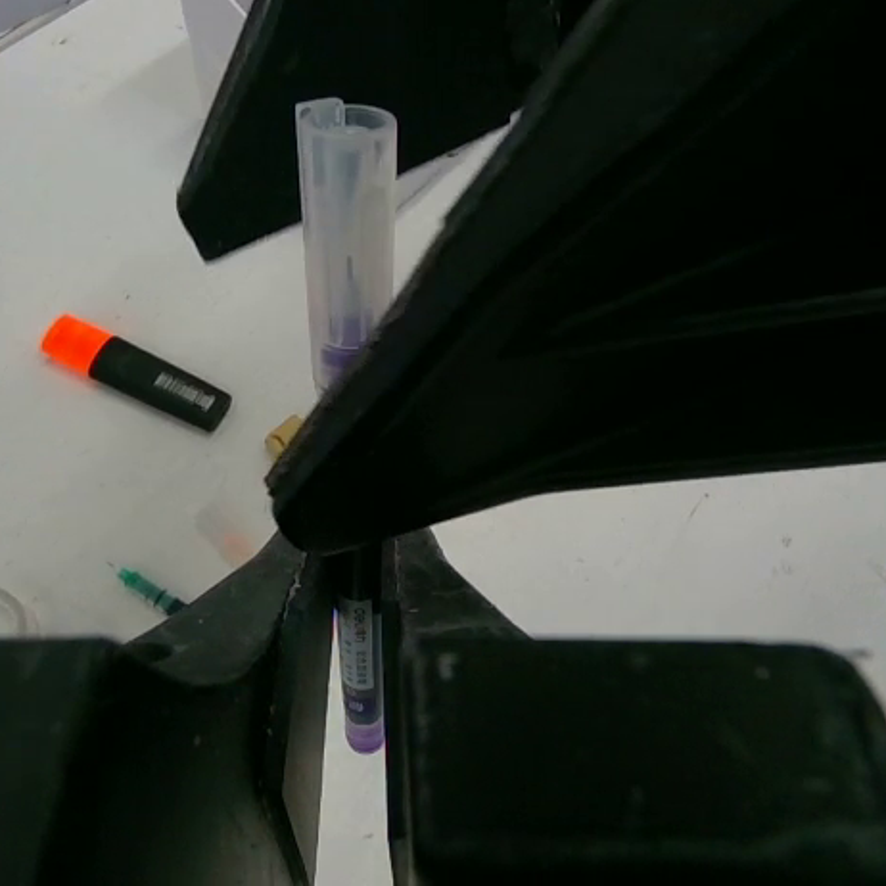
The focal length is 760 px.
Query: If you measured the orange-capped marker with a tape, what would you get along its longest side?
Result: Maybe 109mm.
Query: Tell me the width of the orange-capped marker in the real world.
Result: Roughly 25mm.
